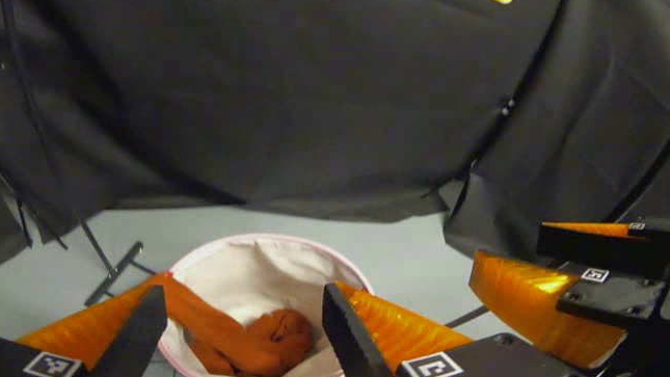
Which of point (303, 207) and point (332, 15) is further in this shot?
point (303, 207)

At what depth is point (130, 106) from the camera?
68.6 cm

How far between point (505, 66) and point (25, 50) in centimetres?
137.2

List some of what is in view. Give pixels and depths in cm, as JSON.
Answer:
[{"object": "round white laundry hamper", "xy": [260, 272], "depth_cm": 61.1}, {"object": "black pole", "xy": [9, 21], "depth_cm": 24.4}, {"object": "orange clothes", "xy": [246, 345], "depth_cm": 55.3}]

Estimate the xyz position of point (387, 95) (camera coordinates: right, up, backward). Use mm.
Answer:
(155, 283, -878)

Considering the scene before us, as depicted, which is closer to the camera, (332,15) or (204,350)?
(204,350)

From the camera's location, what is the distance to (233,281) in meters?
0.61

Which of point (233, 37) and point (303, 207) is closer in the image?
point (233, 37)

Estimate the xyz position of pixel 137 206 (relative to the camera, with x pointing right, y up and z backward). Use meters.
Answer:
(-0.703, -0.094, -1.050)

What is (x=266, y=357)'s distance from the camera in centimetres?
55.2

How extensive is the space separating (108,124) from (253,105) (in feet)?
1.32

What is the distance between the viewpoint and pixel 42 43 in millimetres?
461

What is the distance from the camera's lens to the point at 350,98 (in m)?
0.85

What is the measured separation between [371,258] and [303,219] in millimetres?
311

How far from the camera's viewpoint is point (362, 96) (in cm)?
85.8

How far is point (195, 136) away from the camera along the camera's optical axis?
0.82 m

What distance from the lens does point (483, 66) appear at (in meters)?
0.89

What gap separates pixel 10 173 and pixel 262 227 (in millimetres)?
907
